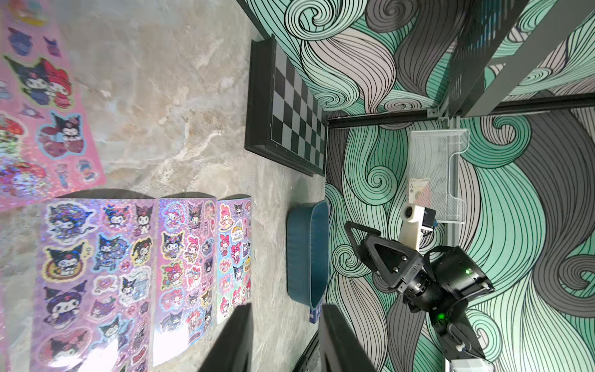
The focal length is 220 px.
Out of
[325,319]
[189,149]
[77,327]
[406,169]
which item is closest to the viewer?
[325,319]

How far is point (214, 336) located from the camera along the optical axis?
314 mm

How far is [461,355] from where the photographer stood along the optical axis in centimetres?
37.7

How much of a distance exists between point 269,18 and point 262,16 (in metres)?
0.01

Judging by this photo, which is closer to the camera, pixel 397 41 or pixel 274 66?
pixel 274 66

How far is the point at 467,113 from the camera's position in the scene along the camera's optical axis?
1.435 ft

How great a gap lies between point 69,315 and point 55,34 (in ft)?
0.66

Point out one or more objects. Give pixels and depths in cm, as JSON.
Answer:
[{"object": "stickers", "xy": [95, 277], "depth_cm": 17.7}, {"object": "storage box", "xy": [300, 253], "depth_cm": 50.6}]

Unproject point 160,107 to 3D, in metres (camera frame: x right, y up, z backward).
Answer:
(-0.148, 0.080, -0.232)

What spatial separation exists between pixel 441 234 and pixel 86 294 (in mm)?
879

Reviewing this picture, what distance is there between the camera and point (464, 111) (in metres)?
0.45

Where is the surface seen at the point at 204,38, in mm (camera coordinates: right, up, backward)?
(-124, 182, -287)

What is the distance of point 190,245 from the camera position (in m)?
0.26

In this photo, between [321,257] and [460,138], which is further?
[460,138]

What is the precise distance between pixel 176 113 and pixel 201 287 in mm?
207

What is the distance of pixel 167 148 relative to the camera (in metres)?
0.24

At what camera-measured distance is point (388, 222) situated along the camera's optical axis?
820 mm

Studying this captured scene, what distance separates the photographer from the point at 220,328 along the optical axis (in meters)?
0.33
